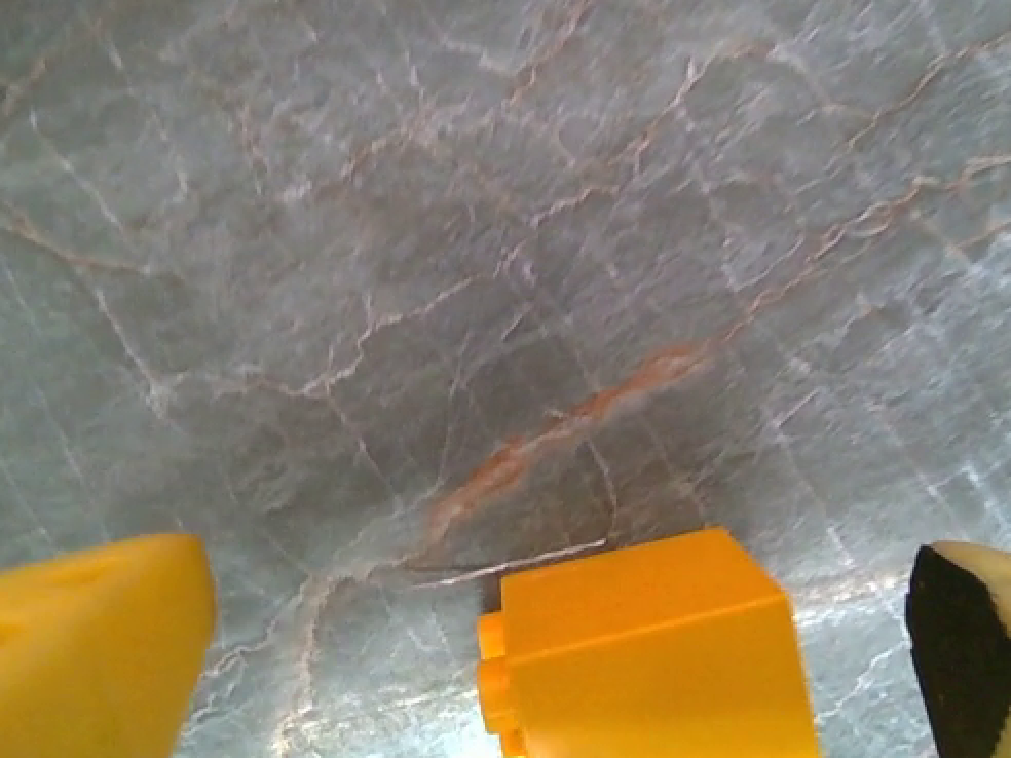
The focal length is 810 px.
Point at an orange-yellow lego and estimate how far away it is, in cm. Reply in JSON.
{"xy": [644, 662], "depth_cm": 10.5}
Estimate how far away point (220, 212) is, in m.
0.13
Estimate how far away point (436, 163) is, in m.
0.13
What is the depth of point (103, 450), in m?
0.13
